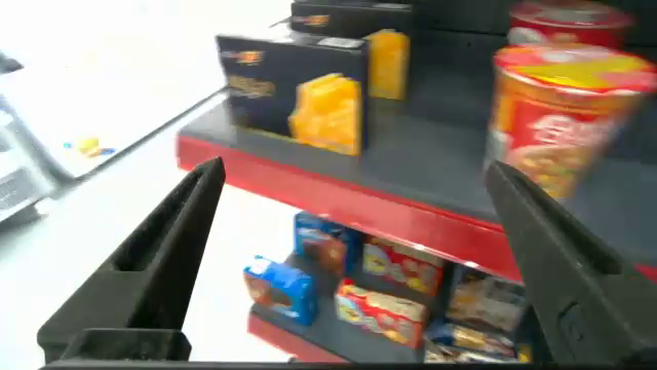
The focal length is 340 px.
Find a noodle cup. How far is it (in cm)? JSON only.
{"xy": [573, 86], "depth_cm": 19.6}
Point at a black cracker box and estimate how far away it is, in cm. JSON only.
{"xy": [295, 72], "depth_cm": 29.7}
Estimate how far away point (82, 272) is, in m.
1.250
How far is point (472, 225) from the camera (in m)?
0.254
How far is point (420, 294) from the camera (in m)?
0.636
